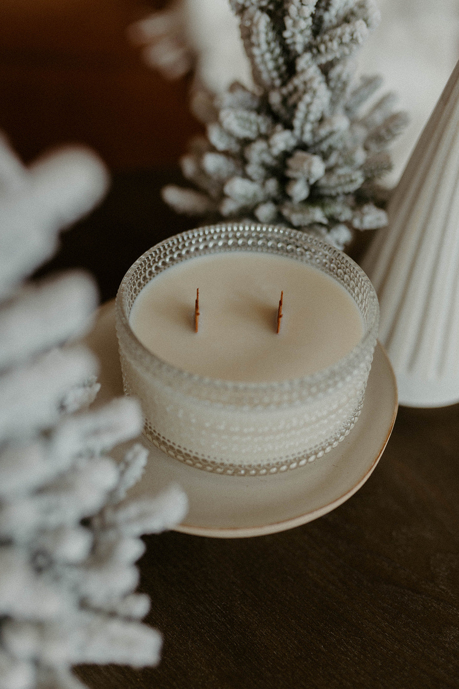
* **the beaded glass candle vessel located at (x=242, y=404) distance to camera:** 35.6 cm
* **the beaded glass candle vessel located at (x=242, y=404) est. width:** 11.2 cm
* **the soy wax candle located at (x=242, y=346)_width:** 11.8 cm
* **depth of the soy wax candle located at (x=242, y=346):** 40.3 cm
